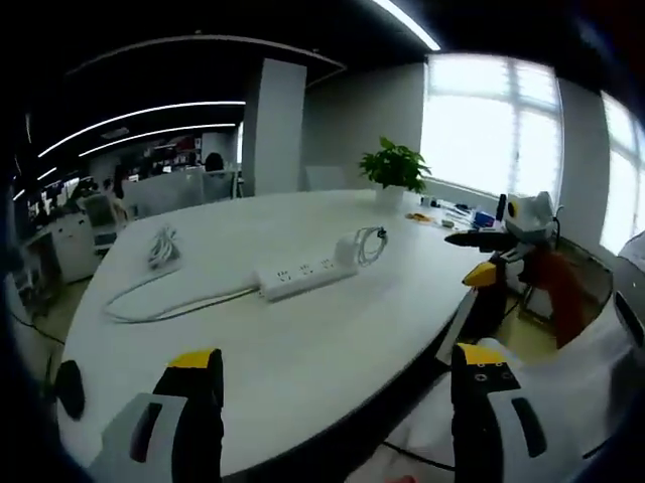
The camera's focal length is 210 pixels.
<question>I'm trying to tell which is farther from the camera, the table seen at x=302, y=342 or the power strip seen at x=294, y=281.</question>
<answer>The power strip</answer>
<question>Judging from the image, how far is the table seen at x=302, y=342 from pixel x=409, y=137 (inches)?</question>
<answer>Roughly 106.1 inches</answer>
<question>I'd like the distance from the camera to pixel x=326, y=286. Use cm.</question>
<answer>Roughly 39.2 centimeters</answer>
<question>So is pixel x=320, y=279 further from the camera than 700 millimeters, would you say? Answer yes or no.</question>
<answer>No</answer>
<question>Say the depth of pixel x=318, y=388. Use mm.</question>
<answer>Roughly 200 millimeters</answer>
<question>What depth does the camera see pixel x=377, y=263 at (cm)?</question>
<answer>Roughly 49.3 centimeters</answer>
